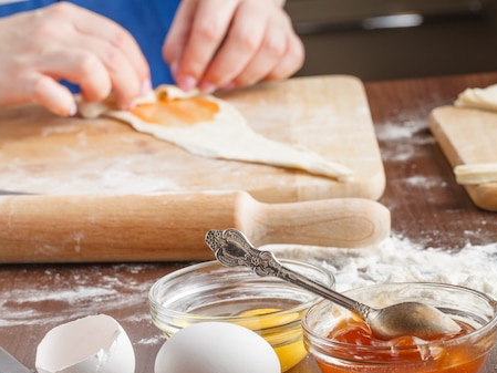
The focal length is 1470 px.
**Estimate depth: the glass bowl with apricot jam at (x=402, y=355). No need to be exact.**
64 centimeters.

